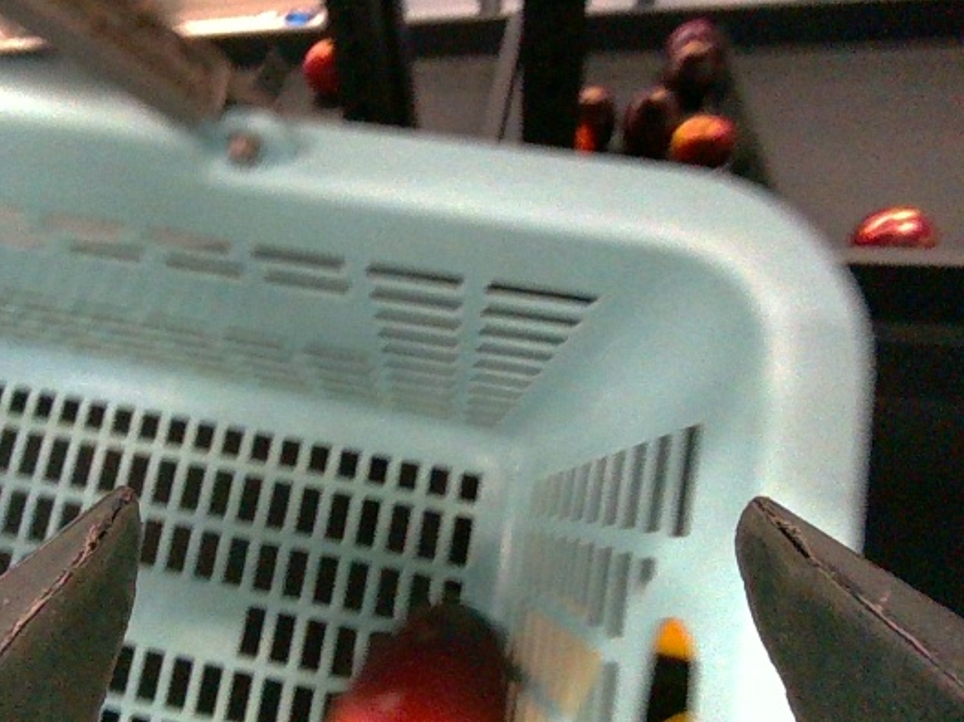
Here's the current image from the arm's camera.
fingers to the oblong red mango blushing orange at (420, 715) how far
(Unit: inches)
Approximately 7.7 in
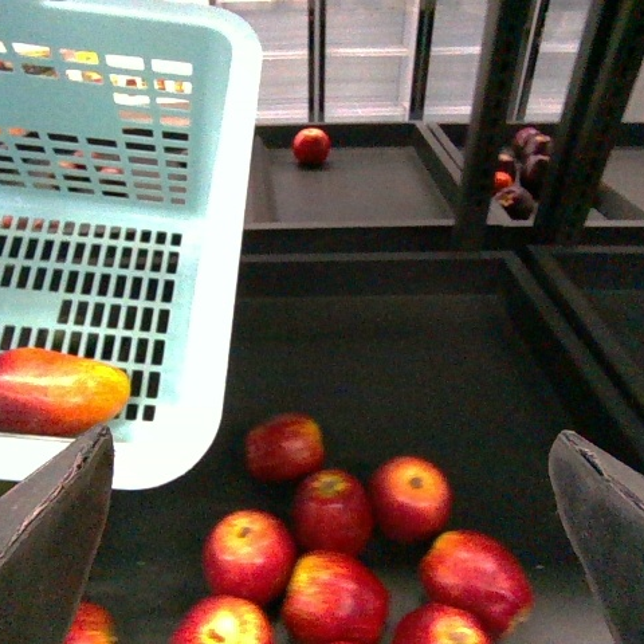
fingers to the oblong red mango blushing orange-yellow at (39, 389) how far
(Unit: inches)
Approximately 12.8 in
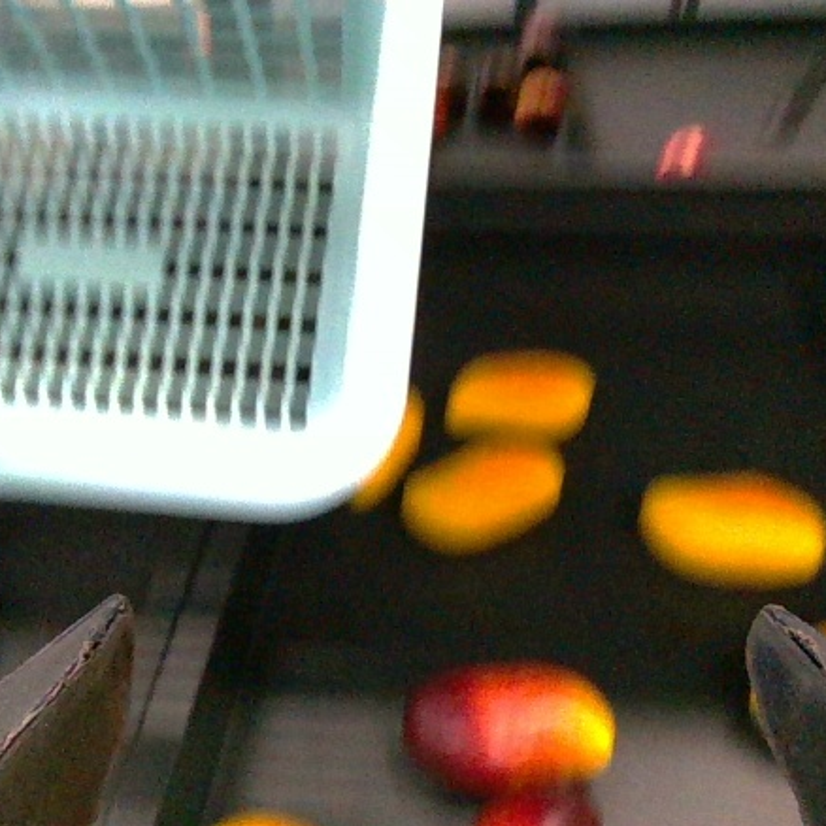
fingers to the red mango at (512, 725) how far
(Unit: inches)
Approximately 13.6 in
